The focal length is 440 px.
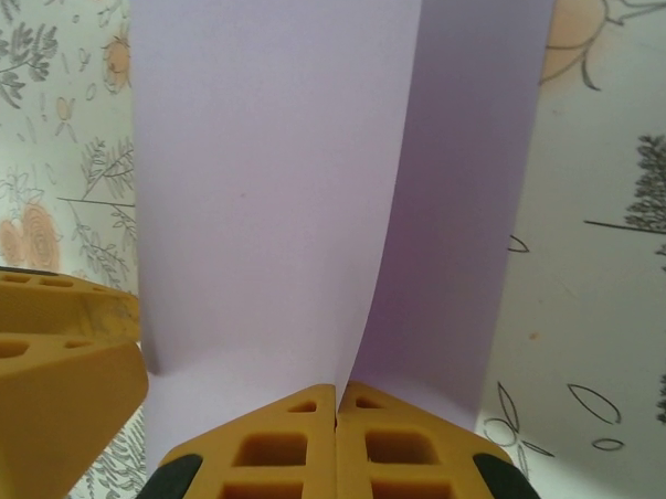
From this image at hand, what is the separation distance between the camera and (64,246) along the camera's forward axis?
0.205m

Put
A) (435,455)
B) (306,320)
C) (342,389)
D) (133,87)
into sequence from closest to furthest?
(435,455) → (342,389) → (306,320) → (133,87)

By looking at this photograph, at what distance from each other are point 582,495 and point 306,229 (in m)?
0.081

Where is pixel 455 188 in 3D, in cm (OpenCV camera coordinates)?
(2.5, -1.3, 9.0)

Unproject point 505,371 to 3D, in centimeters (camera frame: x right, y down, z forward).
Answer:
(3.6, 2.6, 9.1)

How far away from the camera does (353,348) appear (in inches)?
4.23

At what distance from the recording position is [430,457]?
69 mm

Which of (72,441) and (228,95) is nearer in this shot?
(72,441)

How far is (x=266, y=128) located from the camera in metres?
0.111

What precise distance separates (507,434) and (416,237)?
4.7 centimetres

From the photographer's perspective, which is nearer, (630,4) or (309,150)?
(630,4)

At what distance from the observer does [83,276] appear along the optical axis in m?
0.198

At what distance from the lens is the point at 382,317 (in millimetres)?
103

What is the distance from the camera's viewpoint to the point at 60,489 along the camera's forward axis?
8.5 centimetres

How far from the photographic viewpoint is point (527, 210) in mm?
83

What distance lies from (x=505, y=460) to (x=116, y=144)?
0.162m

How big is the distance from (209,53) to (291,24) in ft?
0.094

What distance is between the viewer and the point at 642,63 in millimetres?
69

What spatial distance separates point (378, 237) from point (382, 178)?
1.4 centimetres

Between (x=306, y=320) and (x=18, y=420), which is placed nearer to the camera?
(x=18, y=420)

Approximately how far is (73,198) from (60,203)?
0.014m

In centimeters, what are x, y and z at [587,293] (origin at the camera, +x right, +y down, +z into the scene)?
(4.7, 0.8, 8.0)

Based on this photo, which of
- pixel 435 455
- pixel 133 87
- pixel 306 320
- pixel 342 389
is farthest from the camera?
pixel 133 87
